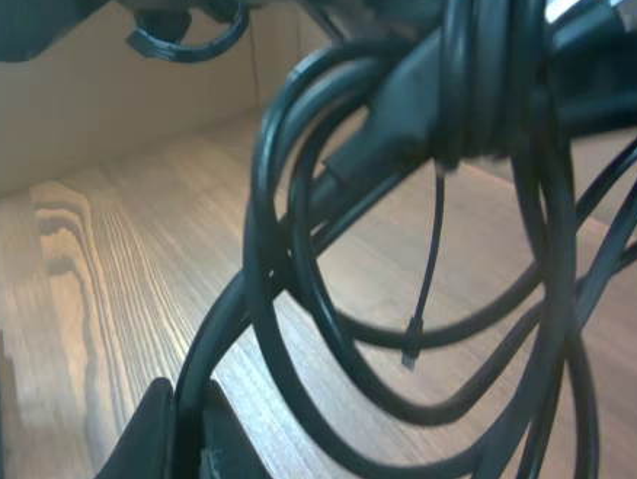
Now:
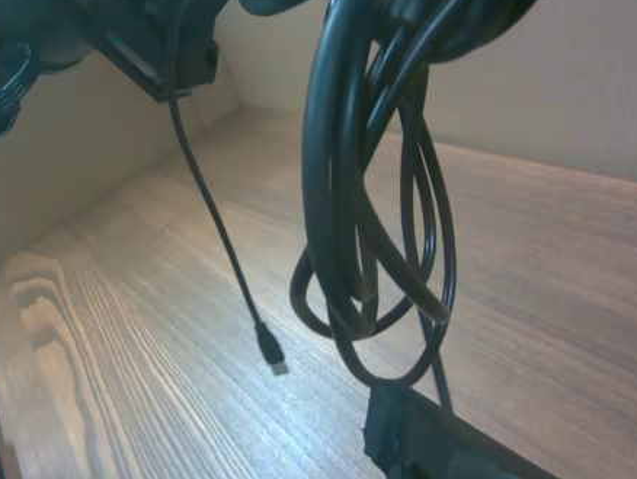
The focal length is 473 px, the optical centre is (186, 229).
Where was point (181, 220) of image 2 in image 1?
[219, 188]
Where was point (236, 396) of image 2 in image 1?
[244, 368]
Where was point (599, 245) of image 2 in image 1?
out of view
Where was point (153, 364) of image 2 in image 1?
[166, 318]
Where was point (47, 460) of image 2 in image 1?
[44, 382]
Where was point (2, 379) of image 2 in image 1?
[11, 296]
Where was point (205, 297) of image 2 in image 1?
[230, 267]
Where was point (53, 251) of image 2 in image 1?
[83, 187]
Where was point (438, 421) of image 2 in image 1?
on the gripper
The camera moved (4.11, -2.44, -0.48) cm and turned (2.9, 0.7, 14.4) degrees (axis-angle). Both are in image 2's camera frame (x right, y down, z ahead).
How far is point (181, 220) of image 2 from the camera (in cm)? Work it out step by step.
Same point in image 1: (219, 188)
Lens distortion: small
With the camera's turn undone = (219, 188) rotated by (-2.9, -0.7, -14.4) degrees = (205, 206)
Parallax in x = 205 - 181 = 24 px
Pixels from centre = 205 - 186 = 19 px
Depth = (focal length * move right - pixels from centre * move ahead) / parallax = (473 * 4.11 - 19 * (-0.48)) / 24 = (1944.03 - (-9.12)) / 24 = 1953.15 / 24 = 81.4 cm
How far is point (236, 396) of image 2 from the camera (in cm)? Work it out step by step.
Same point in image 1: (244, 368)
Lens distortion: small
With the camera's turn undone = (244, 368) rotated by (-2.9, -0.7, -14.4) degrees = (275, 375)
Parallax in x = 275 - 236 = 39 px
Pixels from centre = 275 - 186 = 89 px
Depth = (focal length * move right - pixels from centre * move ahead) / parallax = (473 * 4.11 - 89 * (-0.48)) / 39 = (1944.03 - (-42.72)) / 39 = 1986.75 / 39 = 50.9 cm
